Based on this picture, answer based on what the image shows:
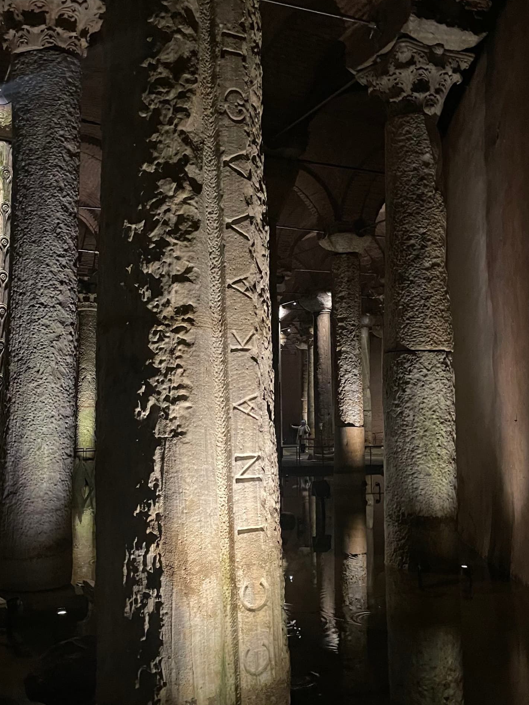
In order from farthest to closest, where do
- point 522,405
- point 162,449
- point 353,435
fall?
point 353,435
point 522,405
point 162,449

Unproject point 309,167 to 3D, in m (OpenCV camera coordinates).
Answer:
(0.80, -3.32, 12.95)

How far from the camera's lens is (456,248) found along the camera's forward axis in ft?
27.6

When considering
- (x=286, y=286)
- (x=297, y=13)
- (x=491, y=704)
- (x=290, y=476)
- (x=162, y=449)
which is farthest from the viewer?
(x=286, y=286)

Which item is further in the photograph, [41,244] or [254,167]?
[41,244]

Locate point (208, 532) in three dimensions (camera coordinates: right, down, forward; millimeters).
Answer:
(-170, 542, 2117)

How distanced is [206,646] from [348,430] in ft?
37.0

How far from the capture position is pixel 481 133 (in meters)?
7.40

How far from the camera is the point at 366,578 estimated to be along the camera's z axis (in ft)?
20.2

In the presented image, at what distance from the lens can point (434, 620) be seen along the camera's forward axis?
484 cm

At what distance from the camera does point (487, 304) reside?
7.18 m

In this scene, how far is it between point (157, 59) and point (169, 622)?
178cm

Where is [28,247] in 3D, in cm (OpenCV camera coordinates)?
(-170, -75, 504)

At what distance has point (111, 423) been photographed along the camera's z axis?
7.45 feet

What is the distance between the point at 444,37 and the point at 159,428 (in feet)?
17.9

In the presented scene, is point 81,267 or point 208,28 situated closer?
point 208,28

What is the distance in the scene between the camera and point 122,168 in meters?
2.37

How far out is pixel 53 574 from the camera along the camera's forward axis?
15.9 ft

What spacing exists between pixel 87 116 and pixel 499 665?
9964mm

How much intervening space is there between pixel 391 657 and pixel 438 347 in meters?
2.81

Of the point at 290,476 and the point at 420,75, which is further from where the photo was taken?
the point at 290,476

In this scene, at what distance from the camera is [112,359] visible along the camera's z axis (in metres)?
2.29

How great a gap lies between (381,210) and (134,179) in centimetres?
1553
